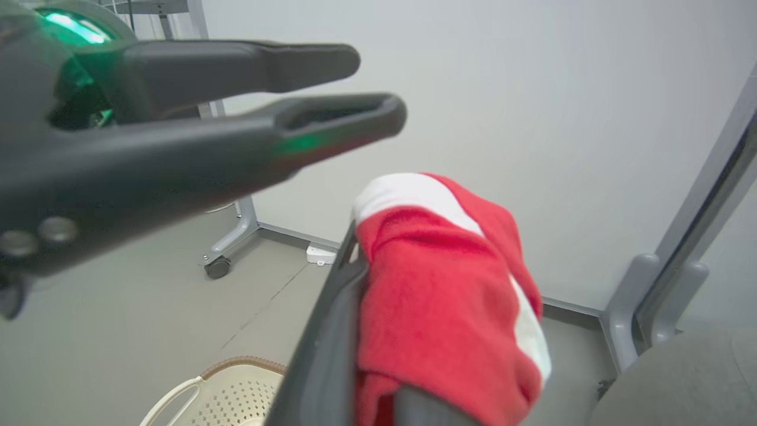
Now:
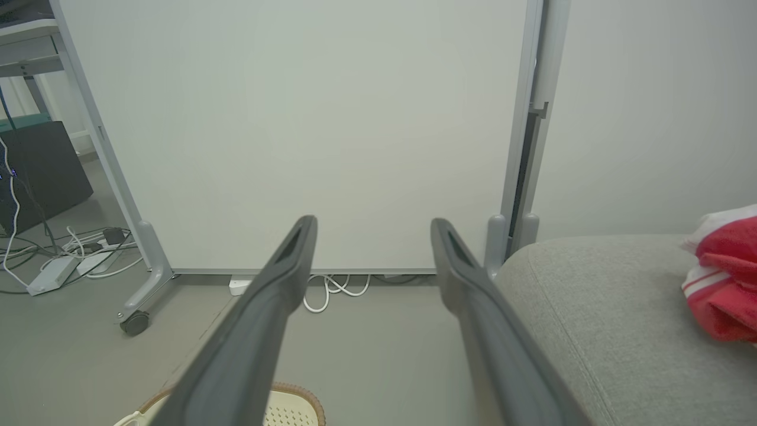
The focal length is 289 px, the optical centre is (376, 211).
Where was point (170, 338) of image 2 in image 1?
[244, 291]
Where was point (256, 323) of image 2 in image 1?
on the gripper
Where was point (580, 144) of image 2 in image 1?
out of view
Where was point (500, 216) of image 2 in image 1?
[653, 257]
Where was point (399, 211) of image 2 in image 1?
[514, 219]
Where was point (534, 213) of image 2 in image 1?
[703, 264]
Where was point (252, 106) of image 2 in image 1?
[368, 65]
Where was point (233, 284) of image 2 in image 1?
[310, 250]
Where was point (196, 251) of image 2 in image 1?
[282, 210]
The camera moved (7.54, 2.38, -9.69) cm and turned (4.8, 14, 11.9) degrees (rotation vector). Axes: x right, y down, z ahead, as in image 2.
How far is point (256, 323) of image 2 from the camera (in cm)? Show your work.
Match in image 1: it moves with the camera, so can't triangulate
Estimated depth ≈ 6.7 cm
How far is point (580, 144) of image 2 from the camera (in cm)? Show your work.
Match in image 1: out of view, so can't triangulate
Estimated depth ≈ 61.3 cm
